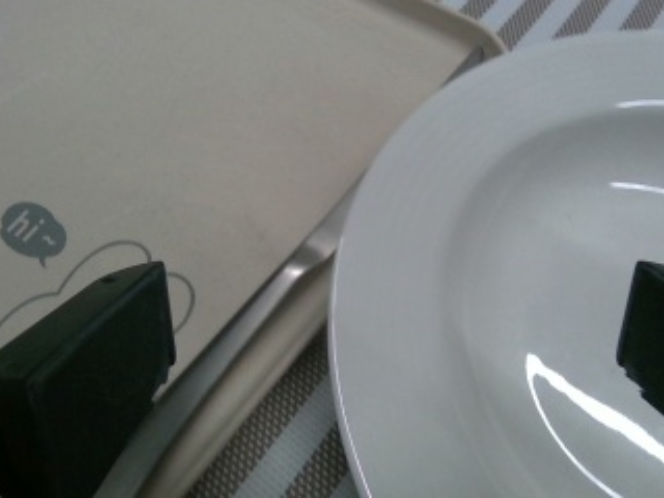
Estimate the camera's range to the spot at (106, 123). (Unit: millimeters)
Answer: About 191 mm from the camera.
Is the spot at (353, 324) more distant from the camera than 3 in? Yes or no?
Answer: Yes
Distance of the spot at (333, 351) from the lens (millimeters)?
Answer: Maybe 113 mm.
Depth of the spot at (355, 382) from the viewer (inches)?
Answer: The spot at (355, 382) sits about 4.4 in away.
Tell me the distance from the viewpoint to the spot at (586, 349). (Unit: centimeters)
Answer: 13.4 cm.
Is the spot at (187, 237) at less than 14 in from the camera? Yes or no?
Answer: Yes
